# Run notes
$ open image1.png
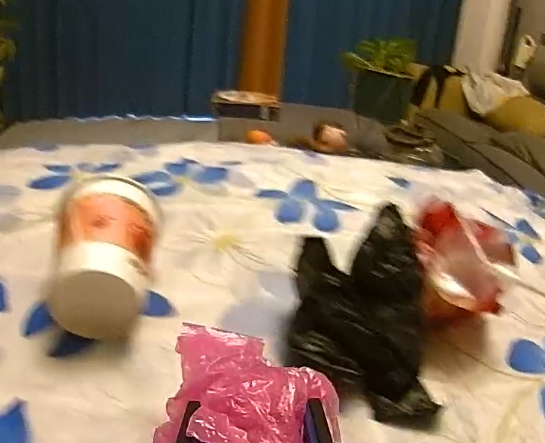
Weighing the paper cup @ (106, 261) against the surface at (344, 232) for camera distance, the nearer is the paper cup @ (106, 261).
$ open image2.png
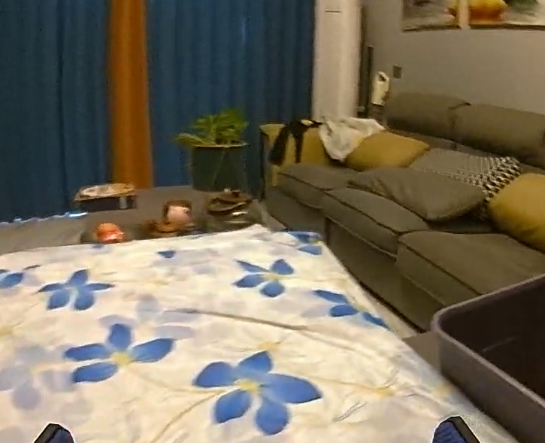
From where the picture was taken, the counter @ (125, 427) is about 291 mm away.
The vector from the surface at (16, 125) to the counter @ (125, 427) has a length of 3098 mm.
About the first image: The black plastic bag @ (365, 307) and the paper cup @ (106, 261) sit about 134 mm from each other.
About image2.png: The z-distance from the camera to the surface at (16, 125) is 2774 mm.
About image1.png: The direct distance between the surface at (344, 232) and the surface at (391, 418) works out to 199 mm.
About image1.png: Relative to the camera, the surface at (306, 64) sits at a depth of 3047 mm.
